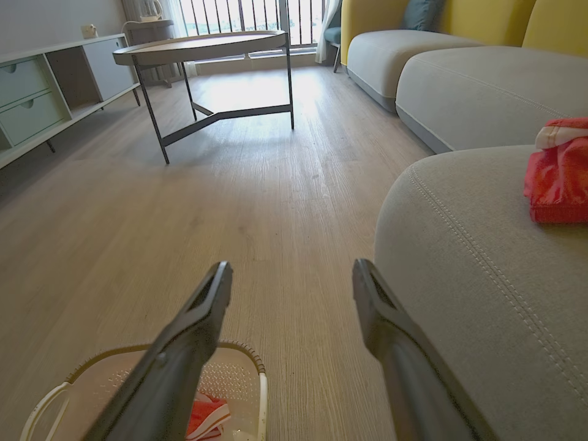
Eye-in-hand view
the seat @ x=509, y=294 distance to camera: 10.2 inches
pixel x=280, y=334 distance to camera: 25.3 inches
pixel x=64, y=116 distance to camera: 60.2 inches
